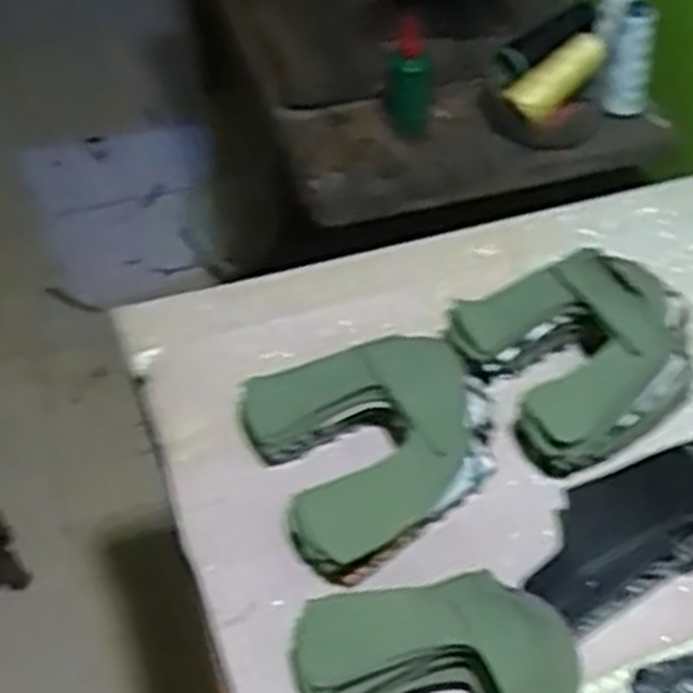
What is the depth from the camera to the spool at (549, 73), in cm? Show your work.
Edge pixels: (518, 109), (604, 42)
Physical size across the line of sight ≈ 11.0 cm
Apparent size = √((604 - 518)² + (109 - 42)²) = 109 px
Focal length ≈ 1010 px
Depth = focal length · physical size / apparent size = 1010 · 11.0 / 109 = 101.9 cm
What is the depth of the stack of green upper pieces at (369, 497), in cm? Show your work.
Edge pixels: (256, 452), (464, 362)
Physical size across the line of sight ≈ 16.2 cm
Apparent size = √((464 - 256)² + (452 - 362)²) = 227 px
Depth = focal length · physical size / apparent size = 1010 · 16.2 / 227 = 72.1 cm
